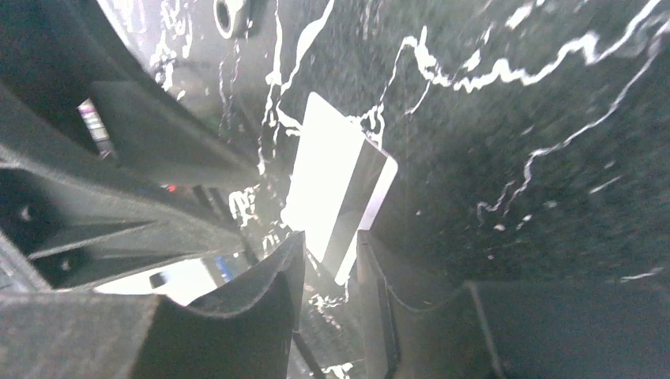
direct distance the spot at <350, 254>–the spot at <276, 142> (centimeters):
7.2
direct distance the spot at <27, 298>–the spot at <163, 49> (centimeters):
28.8
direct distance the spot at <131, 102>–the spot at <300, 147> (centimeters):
8.2
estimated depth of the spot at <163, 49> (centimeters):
27.1
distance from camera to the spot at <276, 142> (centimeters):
18.6
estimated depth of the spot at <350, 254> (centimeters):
16.6
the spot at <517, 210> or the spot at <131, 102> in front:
spot at <517, 210>
